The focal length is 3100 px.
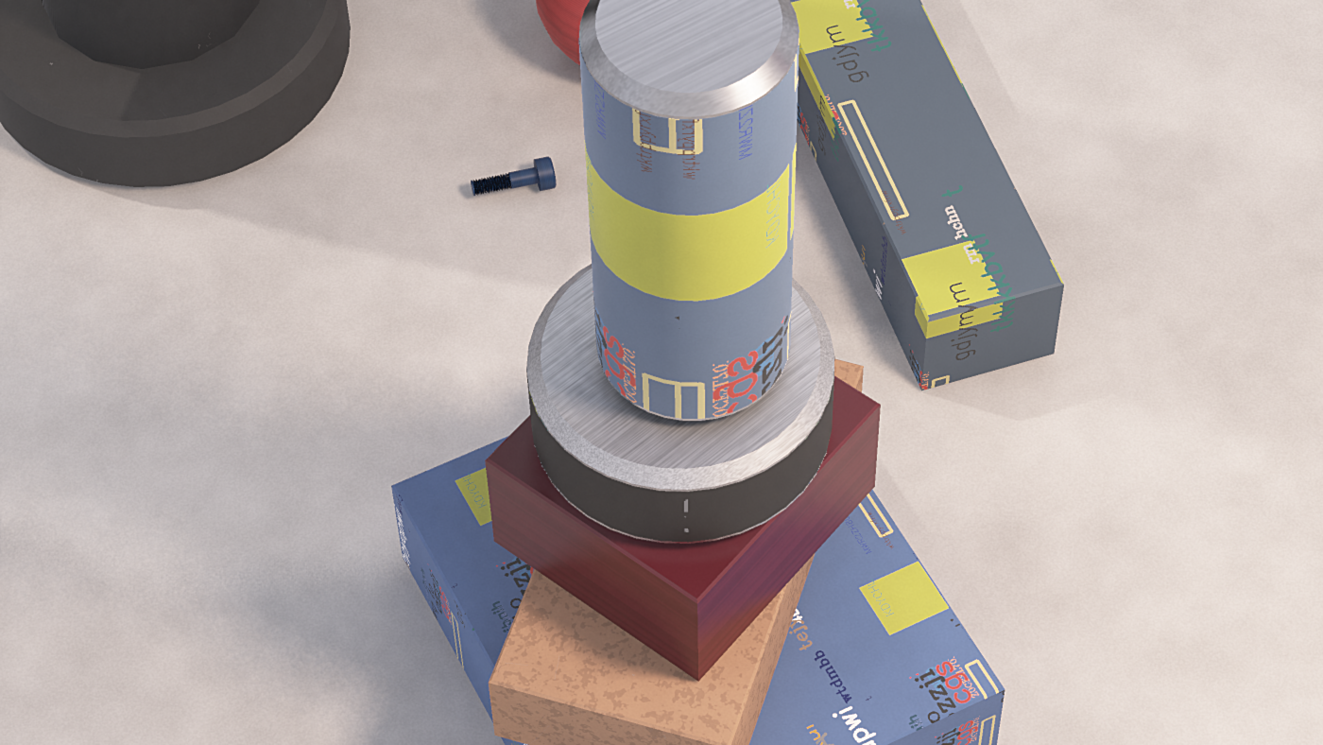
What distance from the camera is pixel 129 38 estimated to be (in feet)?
3.487

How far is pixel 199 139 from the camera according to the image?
1068 mm

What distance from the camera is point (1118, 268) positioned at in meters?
1.062

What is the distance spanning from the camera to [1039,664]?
38.26 inches

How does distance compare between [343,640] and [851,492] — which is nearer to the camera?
[851,492]

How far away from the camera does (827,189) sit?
1084 mm

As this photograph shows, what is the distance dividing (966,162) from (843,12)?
78mm

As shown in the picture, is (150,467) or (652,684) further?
(150,467)

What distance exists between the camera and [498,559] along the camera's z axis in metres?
0.946

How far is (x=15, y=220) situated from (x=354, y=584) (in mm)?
196

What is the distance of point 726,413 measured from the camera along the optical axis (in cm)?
83.4

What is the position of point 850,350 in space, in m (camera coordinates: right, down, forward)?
(0.064, -0.007, 1.043)

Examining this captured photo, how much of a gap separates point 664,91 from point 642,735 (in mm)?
226

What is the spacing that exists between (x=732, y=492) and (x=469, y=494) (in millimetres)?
147

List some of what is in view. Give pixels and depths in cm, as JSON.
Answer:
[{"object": "bolt", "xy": [519, 179], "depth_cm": 107.9}]

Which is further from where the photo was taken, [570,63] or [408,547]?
[570,63]

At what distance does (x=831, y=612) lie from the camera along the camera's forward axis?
3.063ft

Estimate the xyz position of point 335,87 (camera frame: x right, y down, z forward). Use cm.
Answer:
(-11.7, -10.2, 110.9)
